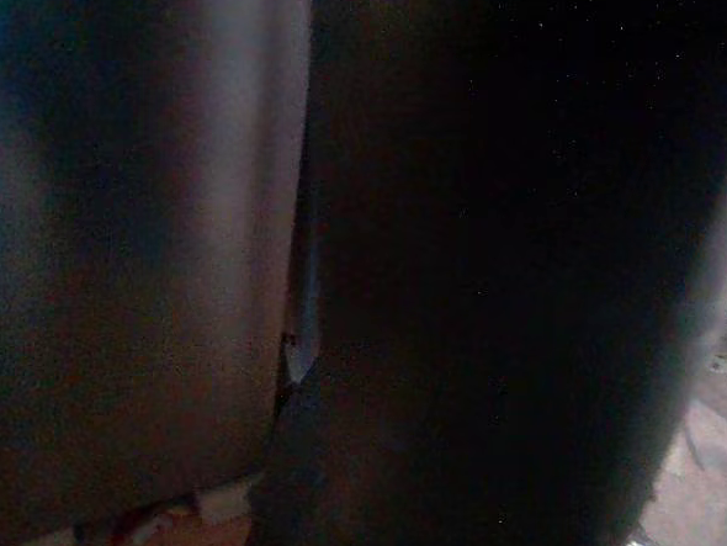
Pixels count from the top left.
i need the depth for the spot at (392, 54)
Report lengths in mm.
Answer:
52 mm
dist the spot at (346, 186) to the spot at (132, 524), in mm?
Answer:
1034 mm
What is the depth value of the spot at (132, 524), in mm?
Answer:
893 mm
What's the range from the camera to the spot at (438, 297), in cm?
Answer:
5.8 cm
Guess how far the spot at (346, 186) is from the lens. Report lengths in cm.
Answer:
5.8 cm
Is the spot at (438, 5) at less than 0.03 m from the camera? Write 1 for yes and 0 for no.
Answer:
0
